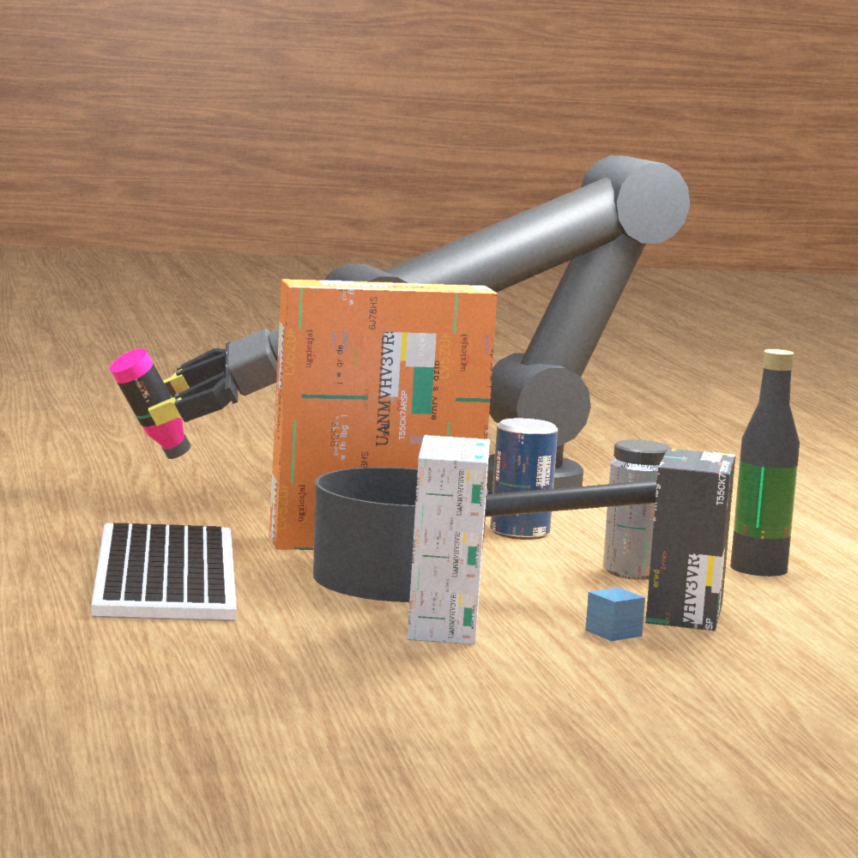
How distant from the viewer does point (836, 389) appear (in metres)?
3.472

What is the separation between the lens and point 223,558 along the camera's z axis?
215.4 cm

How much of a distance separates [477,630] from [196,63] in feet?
9.423

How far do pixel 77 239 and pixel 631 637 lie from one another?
9.476 ft

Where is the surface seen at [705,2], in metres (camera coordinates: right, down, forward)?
(0.617, -0.952, 4.883)

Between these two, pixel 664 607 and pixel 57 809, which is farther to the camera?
pixel 664 607

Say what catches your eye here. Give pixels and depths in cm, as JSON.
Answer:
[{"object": "box", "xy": [690, 539], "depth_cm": 204.4}, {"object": "bottle", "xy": [146, 395], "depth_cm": 238.1}]

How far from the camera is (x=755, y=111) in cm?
496.1

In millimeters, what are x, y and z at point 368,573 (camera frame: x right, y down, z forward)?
(-58, 138, 2086)

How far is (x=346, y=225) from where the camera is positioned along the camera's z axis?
4.804 meters

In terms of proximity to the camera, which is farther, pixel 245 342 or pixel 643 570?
pixel 245 342

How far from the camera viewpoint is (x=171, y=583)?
2.038m

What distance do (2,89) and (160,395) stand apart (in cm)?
237.3

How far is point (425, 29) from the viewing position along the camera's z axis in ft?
15.605

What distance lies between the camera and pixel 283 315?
2.234m

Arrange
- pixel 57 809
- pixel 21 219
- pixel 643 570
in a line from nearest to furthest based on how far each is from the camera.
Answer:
pixel 57 809 < pixel 643 570 < pixel 21 219

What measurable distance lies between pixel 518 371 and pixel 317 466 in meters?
0.387

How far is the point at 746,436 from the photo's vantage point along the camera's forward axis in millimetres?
2263
